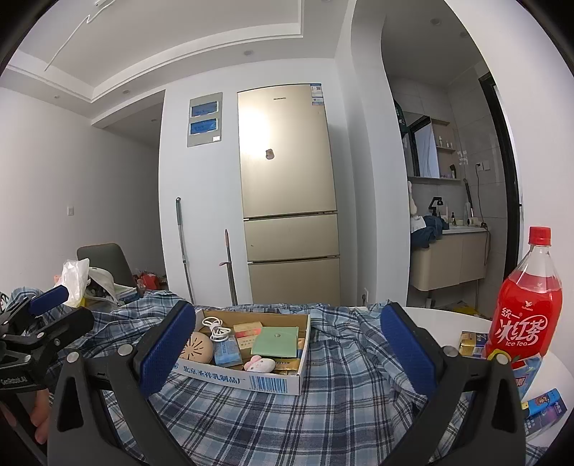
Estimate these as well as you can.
**What depth would a depth sensor at the camera report for the point at 143,116, in meters? Number only.**
2.076

**Would the point at 197,227 be more than 1 m from the camera in this shot? Write 1 for yes and 0 for no.**
1

**Tell me the distance between the camera and the point at 354,399. Use meters. Number only.**
0.213

**How far does the camera sit from the point at 262,324, in meters? Number only.**
0.424

